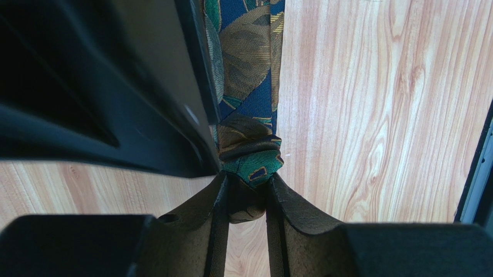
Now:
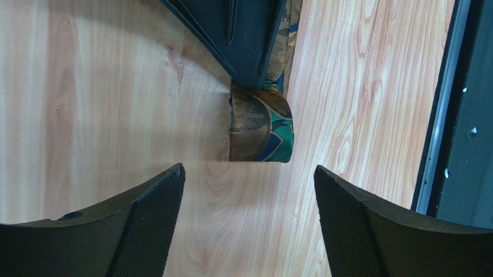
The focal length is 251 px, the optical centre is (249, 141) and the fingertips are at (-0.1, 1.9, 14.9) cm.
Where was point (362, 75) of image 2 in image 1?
[397, 63]
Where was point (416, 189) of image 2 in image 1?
[468, 178]
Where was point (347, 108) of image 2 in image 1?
[379, 107]
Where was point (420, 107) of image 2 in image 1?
[479, 86]
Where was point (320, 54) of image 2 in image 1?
[339, 51]
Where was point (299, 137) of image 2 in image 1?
[321, 150]
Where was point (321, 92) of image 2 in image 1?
[344, 95]
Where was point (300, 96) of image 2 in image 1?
[318, 106]
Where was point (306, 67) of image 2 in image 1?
[322, 71]
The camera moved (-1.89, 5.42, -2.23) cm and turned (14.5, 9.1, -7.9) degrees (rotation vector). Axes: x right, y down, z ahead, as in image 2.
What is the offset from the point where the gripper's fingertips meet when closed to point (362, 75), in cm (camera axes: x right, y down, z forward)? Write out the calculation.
Match in image 1: (397, 63)
Lens distortion: small
Corrected for the turn = (397, 63) rotated by (-14.5, -9.1, 7.9) degrees = (348, 148)
Disparity in y = 148 − 75 = 73 px
Pixels from centre = 148 − 141 = 7 px
Depth = (focal length × move down − pixels from centre × move ahead) / disparity = (251 × 5.42 − 7 × (-2.23)) / 73 = (1360.42 − (-15.61)) / 73 = 1376.03 / 73 = 18.8 cm
Right of the camera = (x − centre x) × depth / focal length = (362 − 249) × 18.8 / 251 = 8.5 cm
Down from the camera = (y − centre y) × depth / focal length = (75 − 141) × 18.8 / 251 = -4.9 cm
From the fingertips = (right, down, depth) − fingertips = (8.5, -4.9, 18.8) − (-0.1, 1.9, 14.9) = (8.6, -6.8, 3.9) cm
Would closing now pinch that exact spot? no
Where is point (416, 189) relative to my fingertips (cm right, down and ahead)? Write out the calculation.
Match in image 1: (468, 178)
Lens distortion: small
Corrected for the turn = (468, 178) rotated by (-14.5, -9.1, 7.9) degrees = (409, 265)
Disparity in y = 265 − 189 = 76 px
Pixels from centre = 265 − 141 = 124 px
Depth = (focal length × move down − pixels from centre × move ahead) / disparity = (251 × 5.42 − 124 × (-2.23)) / 76 = (1360.42 − (-276.52)) / 76 = 1636.94 / 76 = 21.5 cm
Right of the camera = (x − centre x) × depth / focal length = (416 − 249) × 21.5 / 251 = 14.3 cm
Down from the camera = (y − centre y) × depth / focal length = (189 − 141) × 21.5 / 251 = 4.1 cm
From the fingertips = (right, down, depth) − fingertips = (14.3, 4.1, 21.5) − (-0.1, 1.9, 14.9) = (14.4, 2.2, 6.6) cm
Would closing now pinch that exact spot? no
